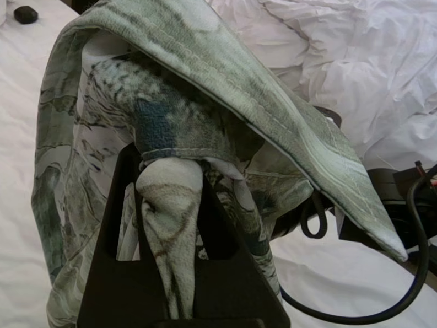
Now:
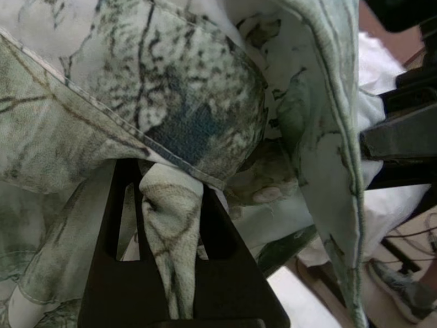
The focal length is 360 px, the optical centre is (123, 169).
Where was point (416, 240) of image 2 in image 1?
out of view
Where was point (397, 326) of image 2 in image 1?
out of view
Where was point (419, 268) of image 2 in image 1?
out of view
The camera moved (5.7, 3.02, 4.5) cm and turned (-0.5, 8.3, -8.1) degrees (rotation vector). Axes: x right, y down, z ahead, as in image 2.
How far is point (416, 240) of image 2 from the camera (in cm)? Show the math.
Match in image 1: out of view, so can't triangulate
Depth ≈ 189.0 cm
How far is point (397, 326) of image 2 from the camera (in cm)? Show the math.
Match in image 1: out of view, so can't triangulate
Depth ≈ 153.3 cm
